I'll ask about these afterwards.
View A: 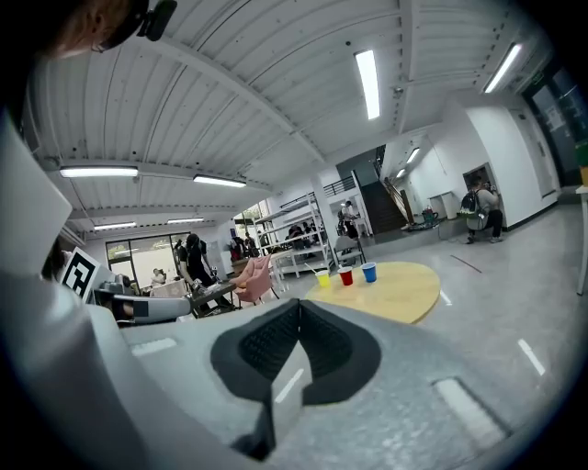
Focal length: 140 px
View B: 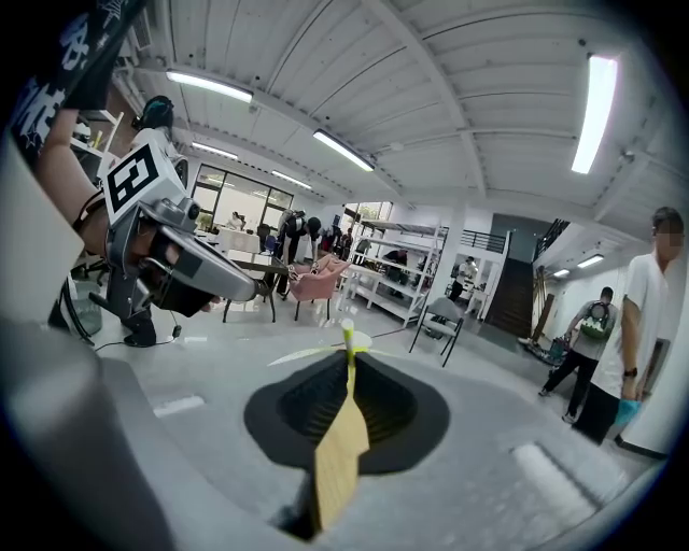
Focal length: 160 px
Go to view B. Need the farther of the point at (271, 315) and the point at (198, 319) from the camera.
The point at (271, 315).
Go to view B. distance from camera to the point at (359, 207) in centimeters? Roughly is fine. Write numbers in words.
Five hundred sixty-seven centimetres.
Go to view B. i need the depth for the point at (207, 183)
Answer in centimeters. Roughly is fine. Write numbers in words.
Four hundred nineteen centimetres.
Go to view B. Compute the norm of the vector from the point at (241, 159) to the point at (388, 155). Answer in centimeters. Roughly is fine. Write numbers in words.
Four hundred seventy centimetres.
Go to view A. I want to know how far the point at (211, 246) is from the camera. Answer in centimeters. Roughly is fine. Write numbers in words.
Five hundred sixty-one centimetres.
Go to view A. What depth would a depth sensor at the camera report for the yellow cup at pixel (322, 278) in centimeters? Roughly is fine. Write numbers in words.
Seventy-three centimetres.
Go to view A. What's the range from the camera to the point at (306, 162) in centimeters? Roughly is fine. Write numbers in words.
Three hundred seventy-six centimetres.
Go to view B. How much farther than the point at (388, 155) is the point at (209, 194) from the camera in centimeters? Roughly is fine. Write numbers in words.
One hundred sixty-six centimetres.
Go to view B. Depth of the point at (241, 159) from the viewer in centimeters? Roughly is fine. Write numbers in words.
Four hundred fifteen centimetres.
